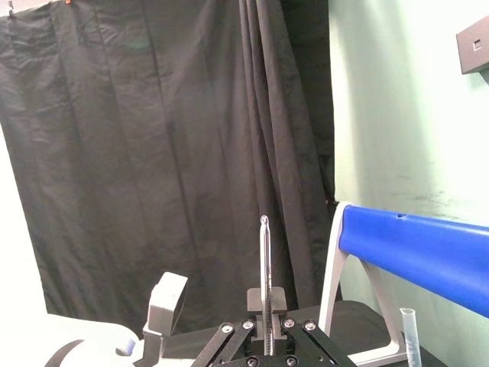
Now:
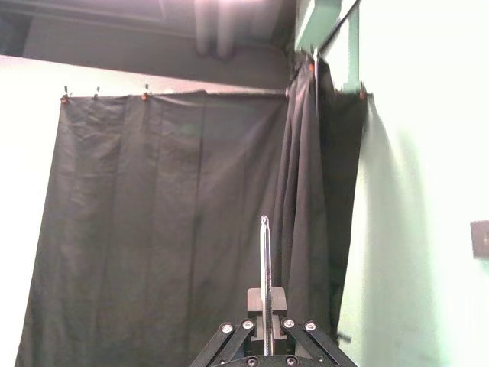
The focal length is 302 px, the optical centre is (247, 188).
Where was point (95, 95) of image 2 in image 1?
[11, 13]
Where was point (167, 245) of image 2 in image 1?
[148, 160]
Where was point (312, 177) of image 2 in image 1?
[277, 40]
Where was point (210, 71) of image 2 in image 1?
out of view
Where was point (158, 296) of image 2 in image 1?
[154, 211]
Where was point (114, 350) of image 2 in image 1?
[129, 268]
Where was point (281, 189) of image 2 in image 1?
[248, 68]
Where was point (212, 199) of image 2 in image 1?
[179, 100]
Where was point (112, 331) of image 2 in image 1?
[122, 253]
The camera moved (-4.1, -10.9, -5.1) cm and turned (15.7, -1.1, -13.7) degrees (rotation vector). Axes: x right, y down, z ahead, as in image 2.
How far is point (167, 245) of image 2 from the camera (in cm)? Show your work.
Match in image 1: (148, 160)
Lens distortion: small
Corrected for the turn = (148, 160) rotated by (-15.7, 1.1, 13.7) degrees = (154, 220)
Disparity in y = 220 − 245 = -25 px
Pixels from centre = 220 − 188 = 32 px
Depth = (focal length × move down − pixels from centre × move ahead) / disparity = (302 × (-10.9) − 32 × (-5.1)) / (-25) = (-3291.8 − (-163.2)) / (-25) = -3128.6 / (-25) = 125.1 cm
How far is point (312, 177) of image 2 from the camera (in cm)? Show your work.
Match in image 1: (277, 40)
Lens distortion: small
Corrected for the turn = (277, 40) rotated by (-15.7, 1.1, 13.7) degrees = (302, 142)
Disparity in y = 142 − 177 = -35 px
Pixels from centre = 142 − 188 = -46 px
Depth = (focal length × move down − pixels from centre × move ahead) / disparity = (302 × (-10.9) − (-46) × (-5.1)) / (-35) = (-3291.8 − 234.6) / (-35) = -3526.4 / (-35) = 100.8 cm
